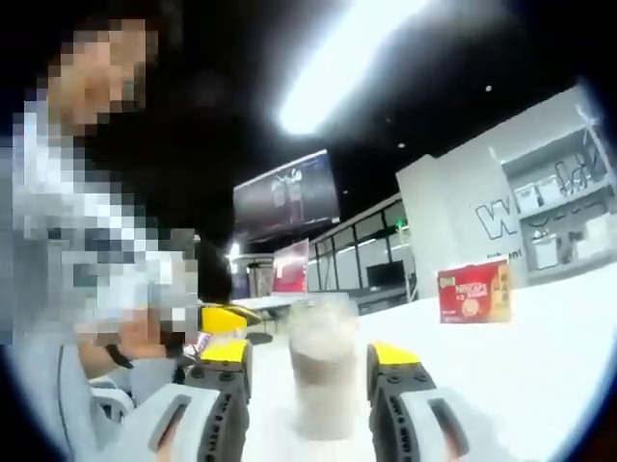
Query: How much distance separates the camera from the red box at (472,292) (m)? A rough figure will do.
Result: 0.43
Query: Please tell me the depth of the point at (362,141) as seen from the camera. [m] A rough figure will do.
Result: 2.28
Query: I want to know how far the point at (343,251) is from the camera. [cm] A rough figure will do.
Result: 518
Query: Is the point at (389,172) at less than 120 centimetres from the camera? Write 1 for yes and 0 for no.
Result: 0
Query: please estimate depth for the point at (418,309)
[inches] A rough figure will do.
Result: 34
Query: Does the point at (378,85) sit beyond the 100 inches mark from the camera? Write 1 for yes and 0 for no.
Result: 0
